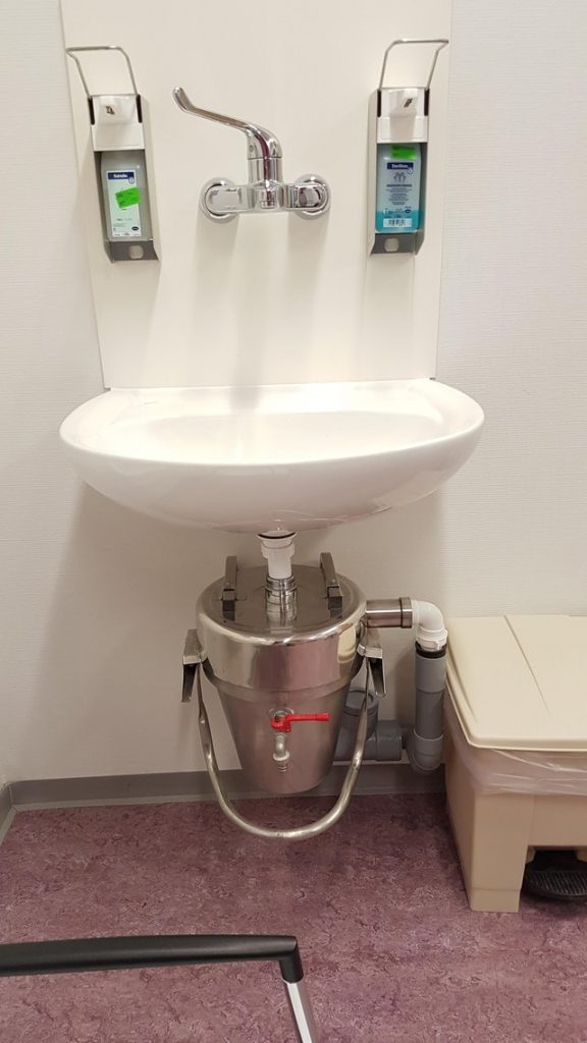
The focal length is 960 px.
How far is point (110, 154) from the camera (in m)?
1.336
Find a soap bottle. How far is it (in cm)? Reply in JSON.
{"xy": [125, 196], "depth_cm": 134.6}
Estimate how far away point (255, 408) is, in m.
1.411
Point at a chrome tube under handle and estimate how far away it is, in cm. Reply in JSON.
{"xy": [298, 829], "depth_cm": 139.0}
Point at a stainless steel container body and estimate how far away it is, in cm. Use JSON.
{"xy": [282, 672], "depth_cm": 134.1}
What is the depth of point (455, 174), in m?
1.382
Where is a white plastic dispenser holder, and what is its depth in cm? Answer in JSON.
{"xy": [399, 161], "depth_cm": 133.3}
